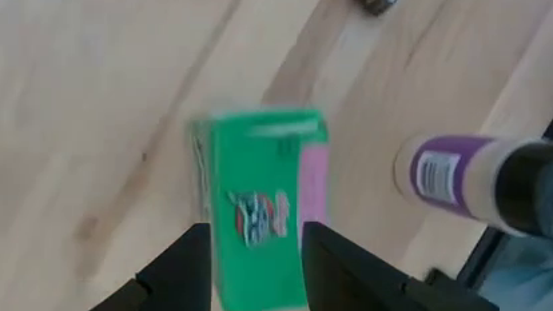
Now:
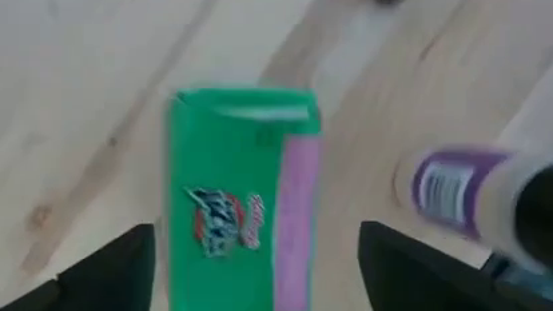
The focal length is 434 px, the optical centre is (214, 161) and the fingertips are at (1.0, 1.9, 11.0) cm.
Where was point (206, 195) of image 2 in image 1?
[243, 198]
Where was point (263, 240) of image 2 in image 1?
[290, 230]
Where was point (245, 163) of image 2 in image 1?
[270, 170]
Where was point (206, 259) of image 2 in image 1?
[246, 248]
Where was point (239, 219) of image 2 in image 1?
[270, 215]
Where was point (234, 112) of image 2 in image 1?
[259, 132]
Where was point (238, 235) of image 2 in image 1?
[270, 227]
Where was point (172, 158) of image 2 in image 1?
[213, 171]
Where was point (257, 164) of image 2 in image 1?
[280, 170]
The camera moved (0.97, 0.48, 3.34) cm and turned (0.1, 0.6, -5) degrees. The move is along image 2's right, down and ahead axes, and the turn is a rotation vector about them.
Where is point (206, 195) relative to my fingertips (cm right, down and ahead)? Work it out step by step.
Same point in image 1: (243, 198)
Lens distortion: small
With the camera's turn undone = (243, 198) rotated by (-0.1, -0.6, 5) degrees = (235, 201)
Shift in x = 235 - 206 = 29 px
Pixels from centre = 235 - 214 = 21 px
Depth = (focal length · move right - pixels from centre · move ahead) / shift = (434 · 0.97 - 21 · 3.34) / 29 = (420.98 - 70.14) / 29 = 350.84 / 29 = 12.1 cm
Right of the camera = (x - centre x) · depth / focal length = (206 - 214) · 12.1 / 434 = -0.2 cm
Down from the camera = (y - centre y) · depth / focal length = (195 - 161) · 12.1 / 434 = 0.9 cm
From the fingertips = (right, down, depth) - fingertips = (-0.2, 0.9, 12.1) - (1.0, 1.9, 11.0) = (-1.2, -1.0, 1.1) cm
Between the fingers? maybe
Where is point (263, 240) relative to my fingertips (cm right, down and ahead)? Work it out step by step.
Same point in image 1: (290, 230)
Lens distortion: small
With the camera's turn undone = (290, 230) rotated by (-0.1, -0.6, 5) degrees = (279, 237)
Shift in x = 279 - 263 = 16 px
Pixels from centre = 279 - 214 = 65 px
Depth = (focal length · move right - pixels from centre · move ahead) / shift = (434 · 0.97 - 65 · 3.34) / 16 = (420.98 - 217.1) / 16 = 203.88 / 16 = 12.7 cm
Right of the camera = (x - centre x) · depth / focal length = (263 - 214) · 12.7 / 434 = 1.4 cm
Down from the camera = (y - centre y) · depth / focal length = (240 - 161) · 12.7 / 434 = 2.3 cm
From the fingertips = (right, down, depth) - fingertips = (1.4, 2.3, 12.7) - (1.0, 1.9, 11.0) = (0.4, 0.4, 1.7) cm
Between the fingers? no
